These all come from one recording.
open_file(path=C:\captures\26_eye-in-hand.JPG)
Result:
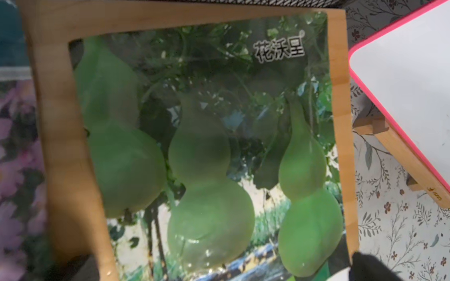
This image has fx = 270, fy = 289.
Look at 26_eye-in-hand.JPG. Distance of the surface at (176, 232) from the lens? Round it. roughly 0.12 meters
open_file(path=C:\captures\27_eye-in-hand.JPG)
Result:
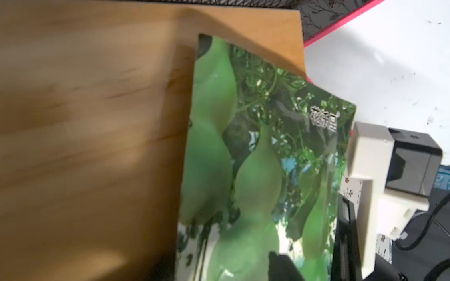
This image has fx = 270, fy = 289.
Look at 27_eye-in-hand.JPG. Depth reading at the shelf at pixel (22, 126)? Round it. roughly 0.07 meters
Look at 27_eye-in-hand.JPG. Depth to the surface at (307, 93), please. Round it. roughly 0.12 meters
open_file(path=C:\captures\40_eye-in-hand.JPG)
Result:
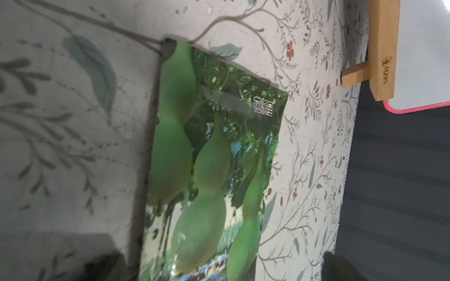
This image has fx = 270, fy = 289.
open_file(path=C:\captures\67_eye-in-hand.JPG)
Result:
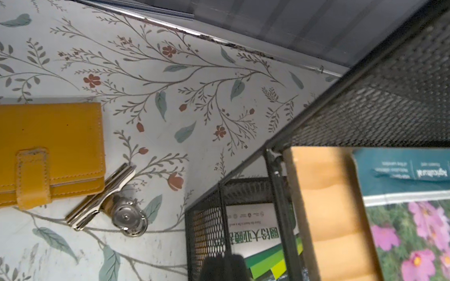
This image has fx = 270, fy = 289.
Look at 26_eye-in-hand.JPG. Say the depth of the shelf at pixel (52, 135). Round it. roughly 0.09 meters
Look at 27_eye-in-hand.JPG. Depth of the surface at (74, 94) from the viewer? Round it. roughly 0.08 meters
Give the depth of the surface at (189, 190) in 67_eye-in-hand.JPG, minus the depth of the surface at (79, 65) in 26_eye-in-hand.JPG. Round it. 0.18 meters
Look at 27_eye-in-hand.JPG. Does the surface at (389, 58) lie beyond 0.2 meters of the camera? yep
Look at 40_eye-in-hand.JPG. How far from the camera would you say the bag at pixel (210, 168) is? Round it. roughly 0.14 meters
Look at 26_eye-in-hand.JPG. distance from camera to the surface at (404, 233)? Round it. roughly 0.46 meters
